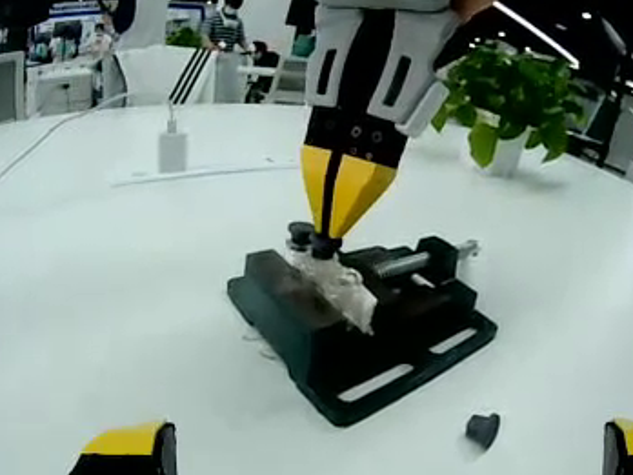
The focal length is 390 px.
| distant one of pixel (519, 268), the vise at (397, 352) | Pixel (519, 268). |
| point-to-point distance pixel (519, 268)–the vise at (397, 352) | 219 mm. |
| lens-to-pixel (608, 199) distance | 826 mm. |
